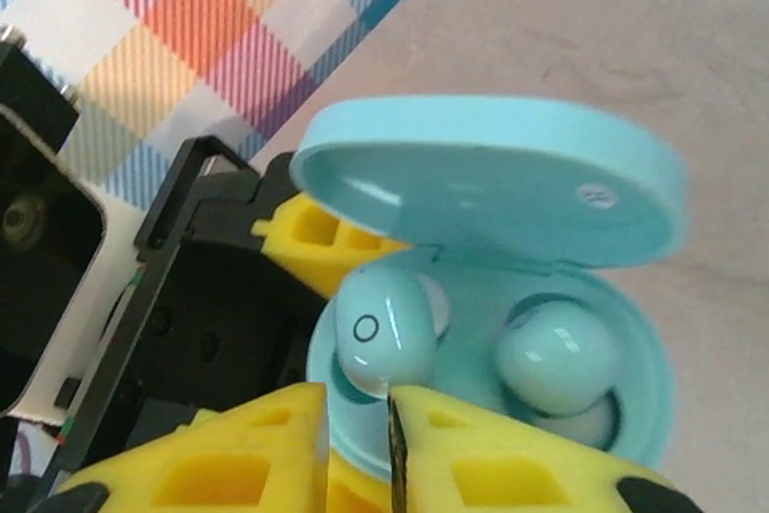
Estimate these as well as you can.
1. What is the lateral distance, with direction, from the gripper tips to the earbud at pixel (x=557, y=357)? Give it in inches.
1.1 inches to the right, roughly.
